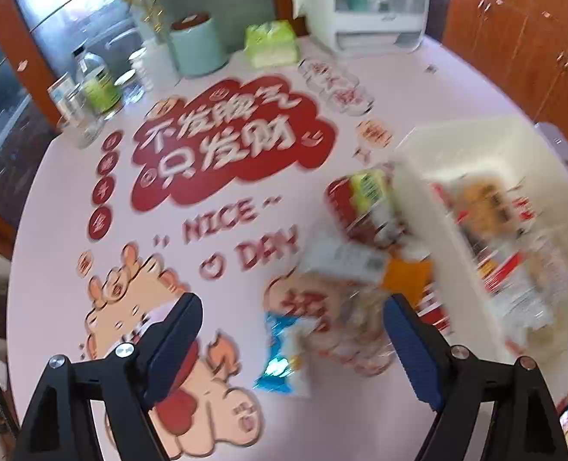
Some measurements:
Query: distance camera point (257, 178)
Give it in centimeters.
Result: Estimated at 33.5 centimeters.
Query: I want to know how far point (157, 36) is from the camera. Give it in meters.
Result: The camera is 0.397 meters from point (157, 36).
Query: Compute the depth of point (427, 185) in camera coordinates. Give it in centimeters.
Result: Maybe 20.5 centimeters.
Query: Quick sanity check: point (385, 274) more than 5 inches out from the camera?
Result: Yes.
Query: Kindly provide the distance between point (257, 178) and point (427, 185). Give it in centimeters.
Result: Best guess: 20.8 centimeters.
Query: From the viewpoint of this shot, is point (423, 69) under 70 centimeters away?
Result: Yes.
